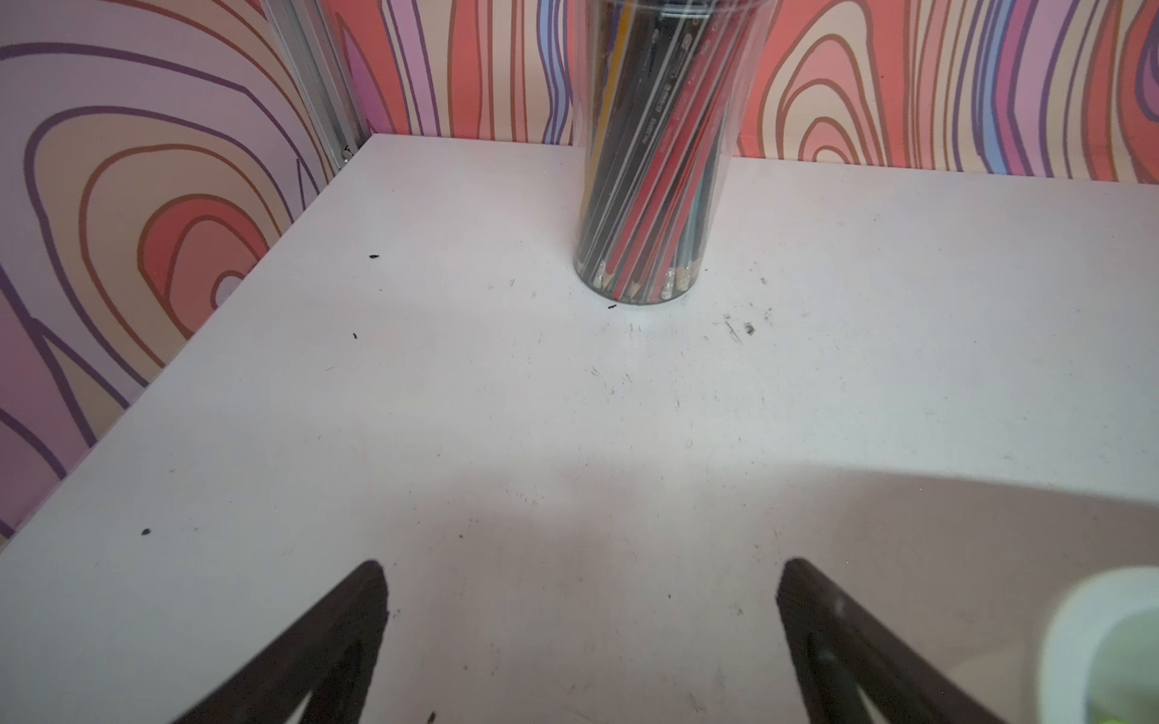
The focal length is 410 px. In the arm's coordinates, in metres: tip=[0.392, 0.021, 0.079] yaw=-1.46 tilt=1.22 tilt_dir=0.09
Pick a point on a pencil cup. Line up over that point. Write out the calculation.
Pencil cup: pixel (648, 189)
Spot straight below the gripper: (573, 643)
Offset right in the picture ≈ 0.033 m
Offset up in the picture ≈ 0.164 m
Picture right, in the arm's axes = (cos(yaw), sin(yaw)) = (cos(-1.46), sin(-1.46)) = (0.111, -0.994)
Picture up, in the arm's axes = (-sin(yaw), cos(yaw)) = (0.994, 0.111)
Move = offset right * picture right + offset up * picture up = 0.033 * (0.111, -0.994) + 0.164 * (0.994, 0.111) = (0.167, -0.015) m
Target = tip + move = (0.392, 0.021) + (0.167, -0.015) = (0.559, 0.006) m
Length of the move = sqrt(0.167^2 + (-0.015)^2) = 0.168 m
Lined up before the move (within 0.02 m)? 0.168 >= 0.02, so no
